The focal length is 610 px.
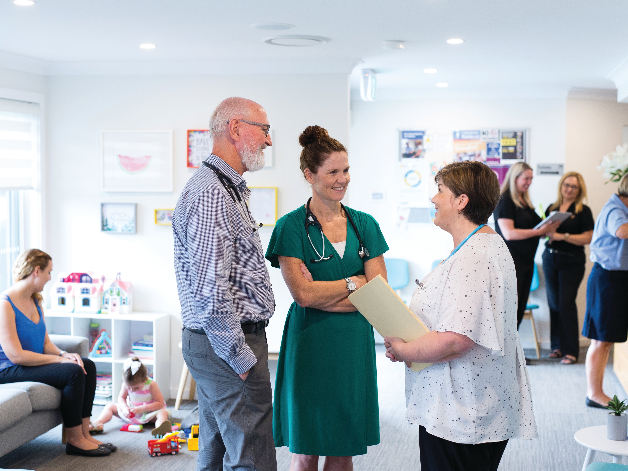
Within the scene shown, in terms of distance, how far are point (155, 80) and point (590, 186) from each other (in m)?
4.12

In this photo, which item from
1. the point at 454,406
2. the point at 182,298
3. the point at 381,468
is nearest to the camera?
the point at 454,406

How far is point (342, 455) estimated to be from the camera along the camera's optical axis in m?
2.20

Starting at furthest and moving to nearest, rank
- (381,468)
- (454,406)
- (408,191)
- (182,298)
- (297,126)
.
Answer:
(408,191), (297,126), (381,468), (182,298), (454,406)

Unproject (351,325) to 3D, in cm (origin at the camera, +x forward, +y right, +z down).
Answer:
(221, 14, 33)

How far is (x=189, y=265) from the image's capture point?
1.93m

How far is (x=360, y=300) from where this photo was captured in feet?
5.98

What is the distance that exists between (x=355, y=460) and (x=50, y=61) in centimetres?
344

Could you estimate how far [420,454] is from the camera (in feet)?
5.59

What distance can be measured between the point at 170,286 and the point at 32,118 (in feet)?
5.27

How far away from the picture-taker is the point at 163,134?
4.43m

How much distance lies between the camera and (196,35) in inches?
138

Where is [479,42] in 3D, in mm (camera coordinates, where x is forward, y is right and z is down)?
(3665, 1000, -1171)

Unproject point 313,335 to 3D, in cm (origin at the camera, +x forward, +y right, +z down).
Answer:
(219, 0, 36)

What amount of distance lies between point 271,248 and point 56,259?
10.0 ft

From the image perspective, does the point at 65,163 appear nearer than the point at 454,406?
No

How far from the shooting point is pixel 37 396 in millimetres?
3338

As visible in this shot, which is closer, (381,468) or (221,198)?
(221,198)

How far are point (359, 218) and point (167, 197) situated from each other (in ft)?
8.22

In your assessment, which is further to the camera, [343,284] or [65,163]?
[65,163]

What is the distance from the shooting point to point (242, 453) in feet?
6.21

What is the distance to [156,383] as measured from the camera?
4136 mm

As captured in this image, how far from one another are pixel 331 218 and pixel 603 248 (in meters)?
2.59
